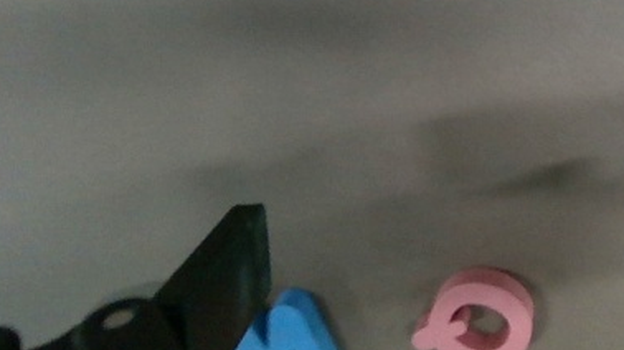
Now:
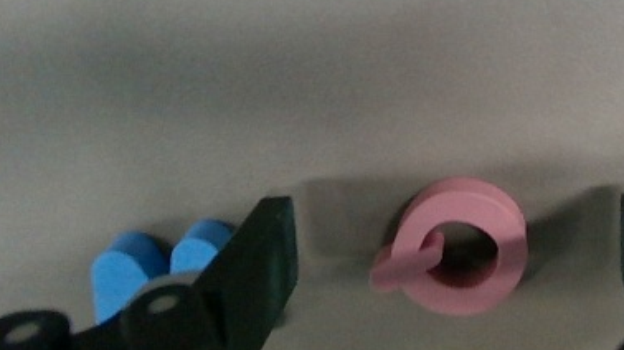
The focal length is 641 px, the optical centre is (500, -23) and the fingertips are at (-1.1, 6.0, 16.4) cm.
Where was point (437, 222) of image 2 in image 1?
[463, 303]
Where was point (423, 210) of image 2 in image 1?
[452, 295]
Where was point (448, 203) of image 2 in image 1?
[471, 290]
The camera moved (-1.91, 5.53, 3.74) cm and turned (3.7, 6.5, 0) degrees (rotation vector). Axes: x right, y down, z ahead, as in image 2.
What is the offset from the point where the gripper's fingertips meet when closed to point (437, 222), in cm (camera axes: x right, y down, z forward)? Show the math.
In image 1: (463, 303)
Lens distortion: small
With the camera's turn undone = (463, 303) rotated by (-3.7, -6.5, 0) degrees = (386, 362)
Parallax in y = 362 - 222 = 140 px
Pixels from centre = 362 - (-23) = 385 px
Depth = (focal length * move down - pixels from centre * move ahead) / parallax = (641 * 5.53 - 385 * 3.74) / 140 = (3544.73 - 1439.9) / 140 = 2104.83 / 140 = 15.0 cm
Right of the camera = (x - centre x) * depth / focal length = (437 - 500) * 15.0 / 641 = -1.5 cm
Down from the camera = (y - centre y) * depth / focal length = (222 - (-23)) * 15.0 / 641 = 5.7 cm
Offset = (right, down, depth) - fingertips = (-1.5, 5.7, 15.0) - (-1.1, 6.0, 16.4) = (-0.4, -0.3, -1.4) cm
Would closing now pinch that exact spot? yes
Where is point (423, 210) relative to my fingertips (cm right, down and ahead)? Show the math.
In image 1: (452, 295)
Lens distortion: small
With the camera's turn undone = (452, 295) rotated by (-3.7, -6.5, 0) degrees = (375, 354)
Parallax in y = 354 - 210 = 144 px
Pixels from centre = 354 - (-23) = 377 px
Depth = (focal length * move down - pixels from centre * move ahead) / parallax = (641 * 5.53 - 377 * 3.74) / 144 = (3544.73 - 1409.98) / 144 = 2134.75 / 144 = 14.8 cm
Right of the camera = (x - centre x) * depth / focal length = (423 - 500) * 14.8 / 641 = -1.8 cm
Down from the camera = (y - centre y) * depth / focal length = (210 - (-23)) * 14.8 / 641 = 5.4 cm
Offset = (right, down, depth) - fingertips = (-1.8, 5.4, 14.8) - (-1.1, 6.0, 16.4) = (-0.7, -0.6, -1.6) cm
Would closing now pinch that exact spot? yes
